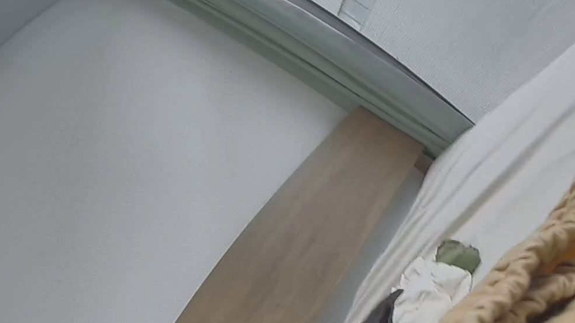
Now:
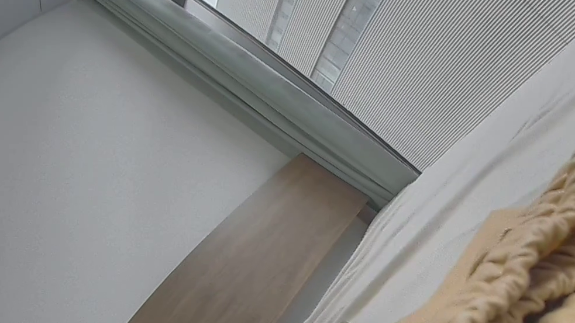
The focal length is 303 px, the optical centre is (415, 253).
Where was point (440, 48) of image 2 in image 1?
[496, 7]
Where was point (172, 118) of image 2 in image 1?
[231, 78]
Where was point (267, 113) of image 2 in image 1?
[327, 68]
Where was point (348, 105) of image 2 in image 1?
[404, 59]
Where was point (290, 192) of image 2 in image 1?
[353, 141]
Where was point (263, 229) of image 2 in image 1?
[333, 176]
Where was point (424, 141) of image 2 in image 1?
[475, 90]
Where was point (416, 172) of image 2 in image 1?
[469, 122]
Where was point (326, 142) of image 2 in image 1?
[385, 94]
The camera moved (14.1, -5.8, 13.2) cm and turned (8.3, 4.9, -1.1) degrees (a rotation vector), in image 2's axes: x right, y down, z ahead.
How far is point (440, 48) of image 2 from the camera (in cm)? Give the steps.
Match in image 1: (496, 7)
Lens distortion: too large to triangulate
Estimated depth ≈ 89.4 cm
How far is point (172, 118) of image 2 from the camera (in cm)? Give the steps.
Match in image 1: (231, 78)
Lens distortion: too large to triangulate
Estimated depth ≈ 104.8 cm
